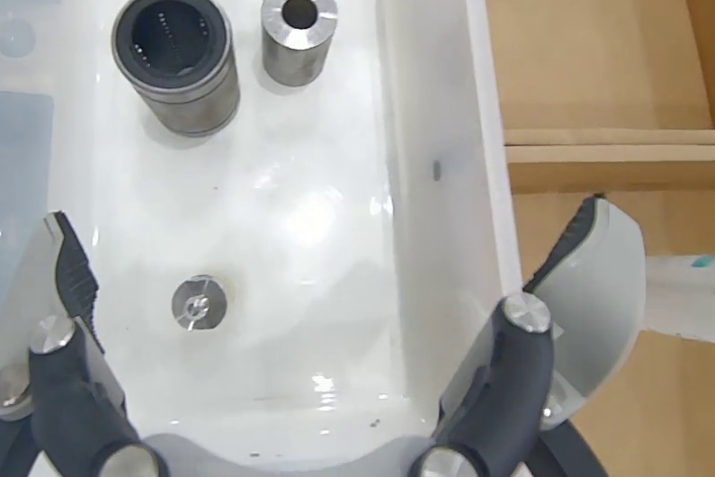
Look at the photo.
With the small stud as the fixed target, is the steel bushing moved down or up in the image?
down
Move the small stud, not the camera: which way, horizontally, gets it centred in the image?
right
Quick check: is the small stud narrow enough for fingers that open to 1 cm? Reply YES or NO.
NO
